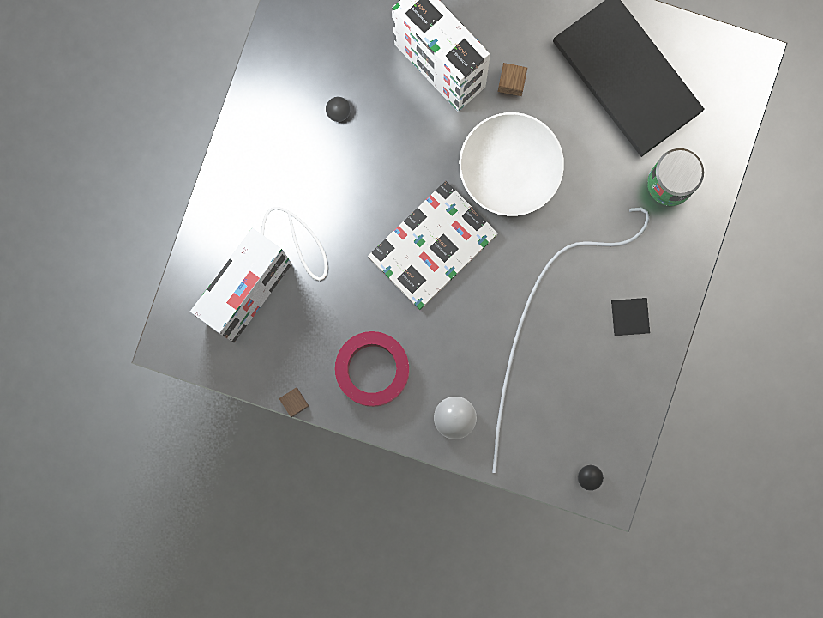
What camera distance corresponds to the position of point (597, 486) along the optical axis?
2.636m

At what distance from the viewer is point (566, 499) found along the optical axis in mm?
2666

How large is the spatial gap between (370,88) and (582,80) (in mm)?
340

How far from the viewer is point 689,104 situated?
2695mm

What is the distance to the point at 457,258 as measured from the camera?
8.796 ft

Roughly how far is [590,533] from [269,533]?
0.658 m

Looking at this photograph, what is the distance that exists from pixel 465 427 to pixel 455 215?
337 mm

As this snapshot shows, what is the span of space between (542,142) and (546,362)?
349 mm

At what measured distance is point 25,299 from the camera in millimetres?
3549

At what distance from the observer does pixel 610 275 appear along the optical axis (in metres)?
2.698

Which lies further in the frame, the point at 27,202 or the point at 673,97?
the point at 27,202

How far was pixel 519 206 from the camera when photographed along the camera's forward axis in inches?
105.84

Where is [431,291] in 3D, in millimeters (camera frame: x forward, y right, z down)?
(2677, 32, -28)

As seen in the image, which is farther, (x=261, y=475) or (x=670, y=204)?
(x=261, y=475)

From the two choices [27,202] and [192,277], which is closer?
[192,277]

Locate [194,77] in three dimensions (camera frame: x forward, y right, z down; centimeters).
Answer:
(358.8, -45.8, -48.7)

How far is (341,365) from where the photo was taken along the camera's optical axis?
264.2cm
